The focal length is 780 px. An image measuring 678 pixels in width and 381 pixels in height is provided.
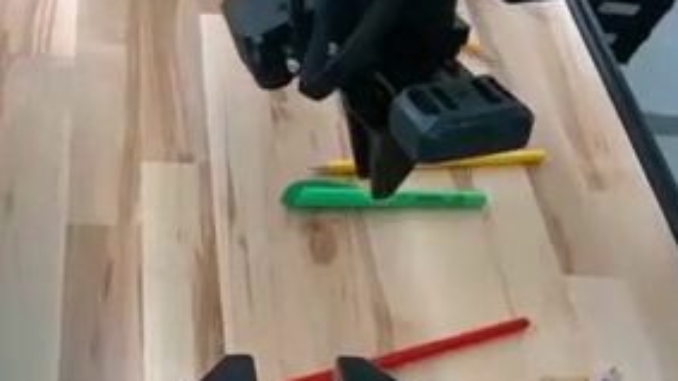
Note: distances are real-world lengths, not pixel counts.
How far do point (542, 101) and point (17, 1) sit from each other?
395mm

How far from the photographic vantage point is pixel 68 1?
0.556 meters

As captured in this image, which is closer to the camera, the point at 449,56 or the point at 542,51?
the point at 449,56

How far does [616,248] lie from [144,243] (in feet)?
1.035

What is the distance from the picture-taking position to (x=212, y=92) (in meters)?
0.537

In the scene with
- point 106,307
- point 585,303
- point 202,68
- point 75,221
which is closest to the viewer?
point 106,307

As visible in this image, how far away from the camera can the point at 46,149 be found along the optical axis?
468 millimetres

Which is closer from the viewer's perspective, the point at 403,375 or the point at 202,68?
the point at 403,375

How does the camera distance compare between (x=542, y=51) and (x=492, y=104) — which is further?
(x=542, y=51)

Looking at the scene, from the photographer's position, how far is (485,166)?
1.846ft

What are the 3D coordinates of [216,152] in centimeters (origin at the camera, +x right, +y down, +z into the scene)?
(-8.1, -2.5, 50.5)

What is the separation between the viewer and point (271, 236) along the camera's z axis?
0.476 meters

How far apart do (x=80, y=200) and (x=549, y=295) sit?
298mm

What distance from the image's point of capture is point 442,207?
1.732 ft

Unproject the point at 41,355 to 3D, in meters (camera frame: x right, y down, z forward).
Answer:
(-0.156, 0.086, 0.386)

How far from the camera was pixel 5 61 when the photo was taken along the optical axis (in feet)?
1.654

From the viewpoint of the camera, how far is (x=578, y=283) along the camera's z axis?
520mm

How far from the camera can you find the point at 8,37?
0.519 m

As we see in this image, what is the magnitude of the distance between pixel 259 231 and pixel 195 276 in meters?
0.054

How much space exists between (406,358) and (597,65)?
339 mm

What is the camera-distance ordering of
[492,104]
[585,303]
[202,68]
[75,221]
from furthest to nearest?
1. [202,68]
2. [585,303]
3. [75,221]
4. [492,104]

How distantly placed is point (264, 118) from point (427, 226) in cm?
13.1

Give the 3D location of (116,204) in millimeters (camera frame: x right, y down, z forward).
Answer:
(-135, 8, 459)
